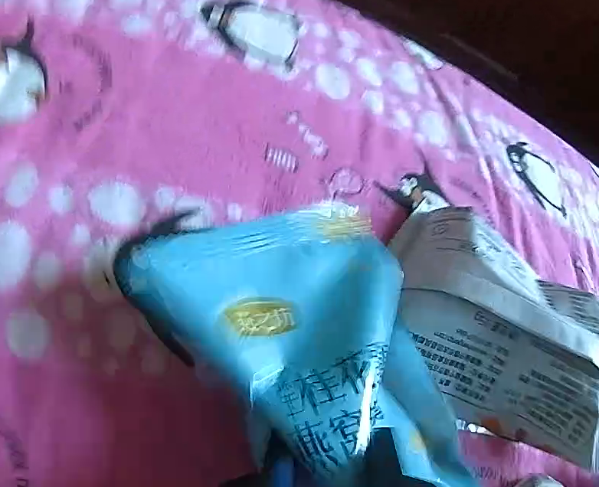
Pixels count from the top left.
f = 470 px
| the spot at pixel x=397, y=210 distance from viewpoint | 21 cm |
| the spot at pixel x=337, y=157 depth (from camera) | 21 cm |
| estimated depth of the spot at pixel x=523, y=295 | 16 cm |
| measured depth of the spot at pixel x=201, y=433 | 13 cm |
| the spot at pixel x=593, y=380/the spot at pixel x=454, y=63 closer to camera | the spot at pixel x=593, y=380 |
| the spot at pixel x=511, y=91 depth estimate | 132 cm |
